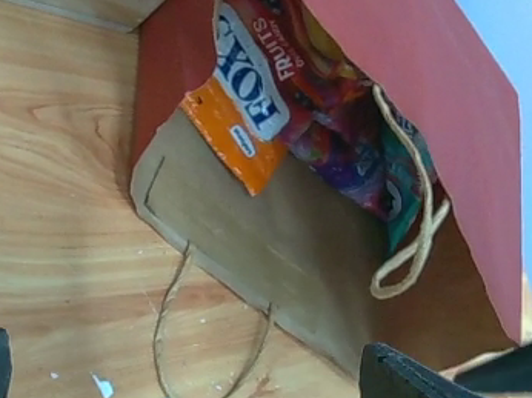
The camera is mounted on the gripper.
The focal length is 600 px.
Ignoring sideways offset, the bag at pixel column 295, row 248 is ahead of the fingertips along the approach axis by 209 millimetres.
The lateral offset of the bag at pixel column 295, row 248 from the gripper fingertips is 75 millimetres right.
